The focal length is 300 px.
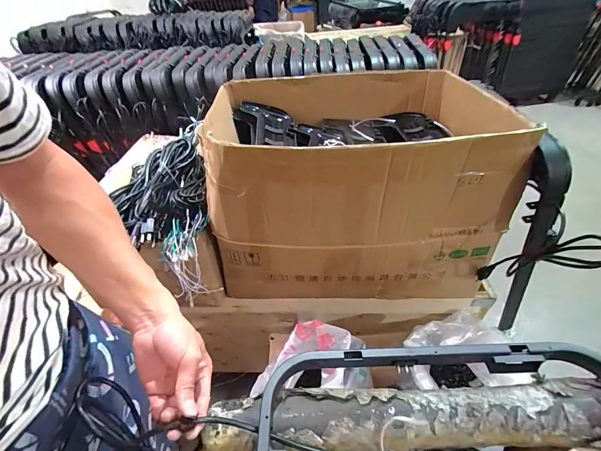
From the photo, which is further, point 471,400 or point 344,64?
point 344,64

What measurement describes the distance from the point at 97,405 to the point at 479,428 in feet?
1.611

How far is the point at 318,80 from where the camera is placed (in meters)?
1.001

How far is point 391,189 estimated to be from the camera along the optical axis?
1.857ft

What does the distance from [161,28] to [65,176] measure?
2372 millimetres

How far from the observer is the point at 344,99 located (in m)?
1.137

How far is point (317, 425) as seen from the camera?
396 millimetres

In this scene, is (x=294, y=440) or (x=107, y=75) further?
(x=107, y=75)

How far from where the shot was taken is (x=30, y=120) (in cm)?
29.0

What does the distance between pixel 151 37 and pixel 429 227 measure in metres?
2.416

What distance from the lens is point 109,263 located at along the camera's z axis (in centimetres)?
37.2

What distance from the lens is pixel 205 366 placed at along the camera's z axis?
39.5cm

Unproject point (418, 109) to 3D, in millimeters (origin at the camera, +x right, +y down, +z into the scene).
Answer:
(400, -391, 1028)

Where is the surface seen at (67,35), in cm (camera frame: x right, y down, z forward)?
(-158.7, -129.5, 207.2)

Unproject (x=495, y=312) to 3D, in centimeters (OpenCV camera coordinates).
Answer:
(55.2, 24.4, 85.9)

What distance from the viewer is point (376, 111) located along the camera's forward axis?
3.749 ft

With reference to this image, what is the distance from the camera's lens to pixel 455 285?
780 mm

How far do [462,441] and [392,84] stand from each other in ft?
3.265

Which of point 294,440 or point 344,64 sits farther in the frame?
point 344,64

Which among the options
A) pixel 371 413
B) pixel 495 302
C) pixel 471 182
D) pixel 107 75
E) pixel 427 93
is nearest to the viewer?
pixel 371 413

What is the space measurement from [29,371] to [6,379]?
0.017 metres

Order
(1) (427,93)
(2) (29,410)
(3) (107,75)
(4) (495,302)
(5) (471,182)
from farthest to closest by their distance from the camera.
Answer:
(3) (107,75) > (1) (427,93) > (4) (495,302) > (5) (471,182) > (2) (29,410)

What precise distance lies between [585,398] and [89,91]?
1471 millimetres
